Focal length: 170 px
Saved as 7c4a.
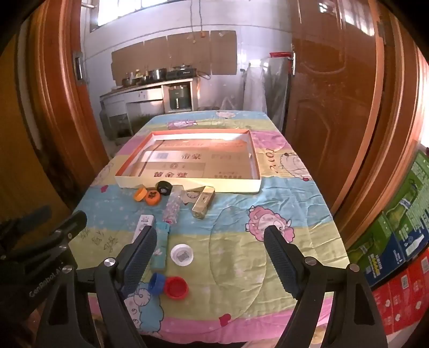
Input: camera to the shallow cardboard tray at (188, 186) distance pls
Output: 30.5 cm.
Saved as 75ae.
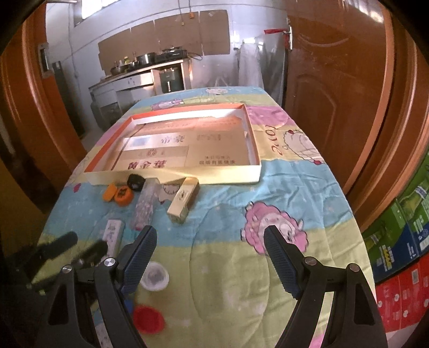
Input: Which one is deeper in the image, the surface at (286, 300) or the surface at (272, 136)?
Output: The surface at (272, 136).
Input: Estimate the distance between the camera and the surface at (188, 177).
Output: 22.1 cm.
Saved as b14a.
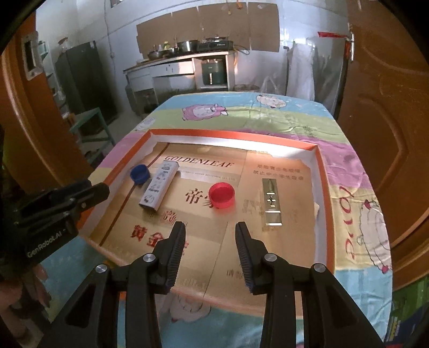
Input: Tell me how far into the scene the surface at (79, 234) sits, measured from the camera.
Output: 15.4 cm.
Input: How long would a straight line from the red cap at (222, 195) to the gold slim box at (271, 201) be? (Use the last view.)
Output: 5.6 cm.
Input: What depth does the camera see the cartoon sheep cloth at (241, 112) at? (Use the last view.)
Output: 36.4 cm.
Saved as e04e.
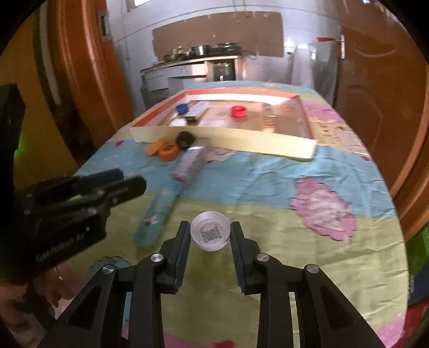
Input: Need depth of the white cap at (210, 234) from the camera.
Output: 11.9 cm.
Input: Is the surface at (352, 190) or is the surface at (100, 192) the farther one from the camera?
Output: The surface at (352, 190).
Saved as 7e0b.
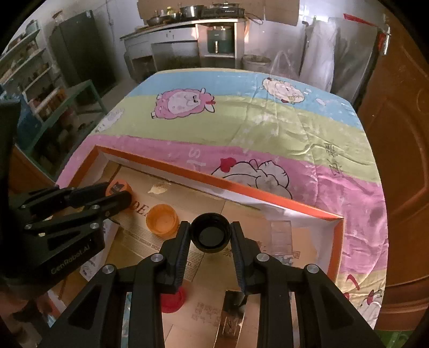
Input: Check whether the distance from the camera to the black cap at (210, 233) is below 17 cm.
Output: Yes.
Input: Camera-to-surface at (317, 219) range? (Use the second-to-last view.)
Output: 13.3 cm.
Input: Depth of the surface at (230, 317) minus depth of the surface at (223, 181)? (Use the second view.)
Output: -11.0 cm.
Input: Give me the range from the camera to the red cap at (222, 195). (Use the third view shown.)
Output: 19.0 cm.
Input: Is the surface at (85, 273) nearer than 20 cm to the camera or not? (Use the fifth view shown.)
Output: Yes.
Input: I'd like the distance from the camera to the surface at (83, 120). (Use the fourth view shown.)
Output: 26.4 cm.
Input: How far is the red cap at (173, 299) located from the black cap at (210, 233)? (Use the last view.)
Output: 6.4 cm.
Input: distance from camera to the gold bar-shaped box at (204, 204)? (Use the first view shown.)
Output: 26.7 cm.
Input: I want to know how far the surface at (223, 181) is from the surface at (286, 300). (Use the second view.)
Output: 16.7 cm.
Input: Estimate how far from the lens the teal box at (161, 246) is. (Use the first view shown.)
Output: 21.7 cm.
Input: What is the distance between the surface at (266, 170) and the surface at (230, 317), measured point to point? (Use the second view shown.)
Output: 20.2 cm.
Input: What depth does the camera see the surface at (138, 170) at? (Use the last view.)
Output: 18.8 cm.
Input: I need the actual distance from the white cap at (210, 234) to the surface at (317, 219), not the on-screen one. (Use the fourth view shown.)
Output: 10.3 cm.
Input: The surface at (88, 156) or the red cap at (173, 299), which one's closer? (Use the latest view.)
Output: The red cap at (173, 299).
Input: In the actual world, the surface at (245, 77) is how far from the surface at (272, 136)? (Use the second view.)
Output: 126.6 cm.
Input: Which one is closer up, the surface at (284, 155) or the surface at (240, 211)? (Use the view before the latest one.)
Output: The surface at (240, 211).
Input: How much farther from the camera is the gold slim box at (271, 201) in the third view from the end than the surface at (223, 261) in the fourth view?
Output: 4.8 cm.
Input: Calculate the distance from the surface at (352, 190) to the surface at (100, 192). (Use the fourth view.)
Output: 25.6 cm.
